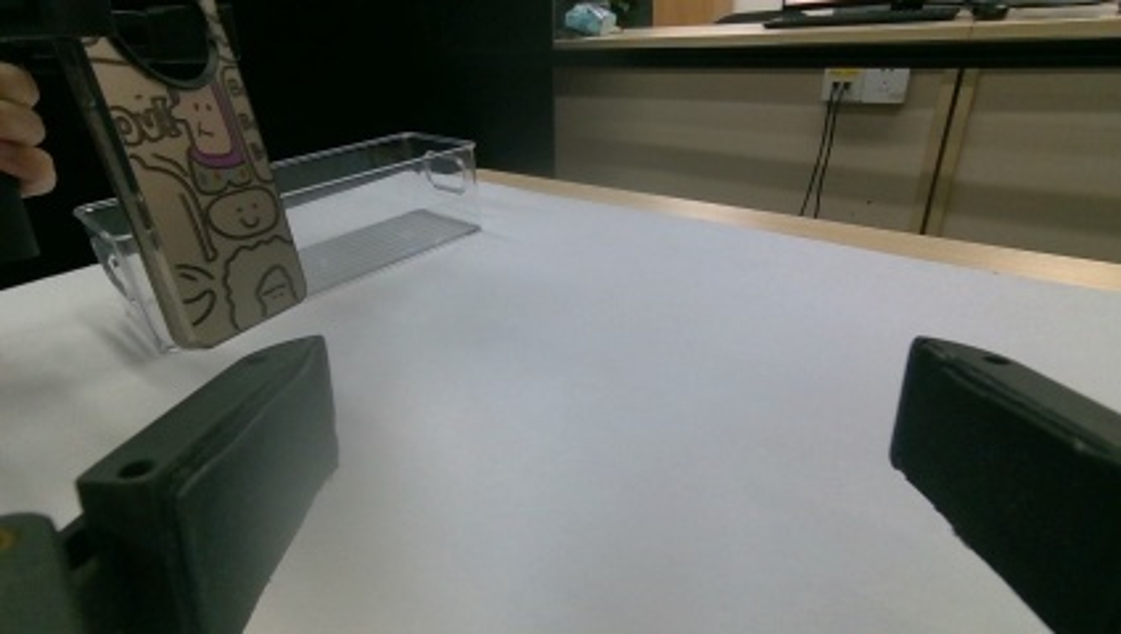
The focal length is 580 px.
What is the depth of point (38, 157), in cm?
24.6
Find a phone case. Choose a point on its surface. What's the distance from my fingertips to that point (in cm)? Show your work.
Where the fingertips would meet: pixel (605, 360), depth ≈ 11.2 cm
Phone case: pixel (175, 136), depth ≈ 22.3 cm
Ahead = object depth - fingertip depth = 22.3 - 11.2 = 11.1 cm
Right of the fingertips ≈ -15.9 cm
Down from the fingertips ≈ -8.0 cm
Total distance = √(ahead² + right² + down²) = √(11.1² + (-15.9)² + (-8.0)²) = 21.0 cm
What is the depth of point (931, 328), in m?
0.31
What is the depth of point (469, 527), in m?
0.21
